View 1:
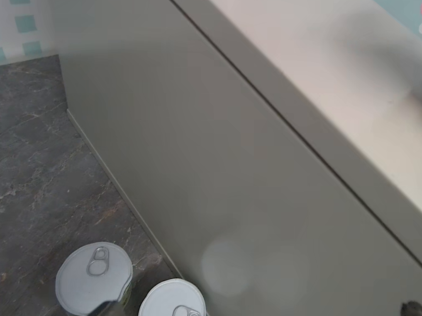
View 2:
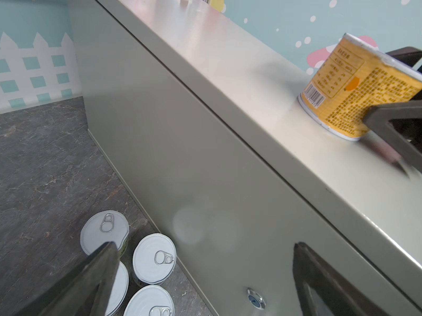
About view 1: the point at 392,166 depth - 12 centimeters
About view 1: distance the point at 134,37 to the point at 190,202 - 15 centimeters
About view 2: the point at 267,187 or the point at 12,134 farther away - the point at 12,134
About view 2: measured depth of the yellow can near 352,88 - 15 centimeters
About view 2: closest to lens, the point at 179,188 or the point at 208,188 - the point at 208,188
